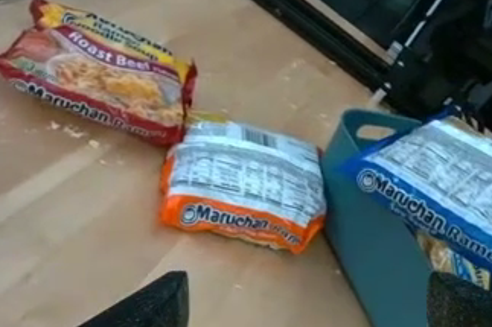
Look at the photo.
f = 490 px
**Question:** If I crop a thin strip at a time from the right side, which of the red-and-yellow Maruchan Roast Beef packet at (122, 90) or the blue-and-white noodle packet at (471, 193) stays in the picture longer?
A: the blue-and-white noodle packet B: the red-and-yellow Maruchan Roast Beef packet
**Answer:** B

**Question:** Suppose a calibration error shifted a marker from the blue-and-white noodle packet at (471, 193) to the red-and-yellow Maruchan Roast Beef packet at (122, 90). In which direction is the shift, right or left?
A: right B: left
**Answer:** B

**Question:** In pixel coordinates where y counts downward from the top row, which of the blue-and-white noodle packet at (471, 193) or the red-and-yellow Maruchan Roast Beef packet at (122, 90) has the larger y value?
A: the blue-and-white noodle packet B: the red-and-yellow Maruchan Roast Beef packet
**Answer:** A

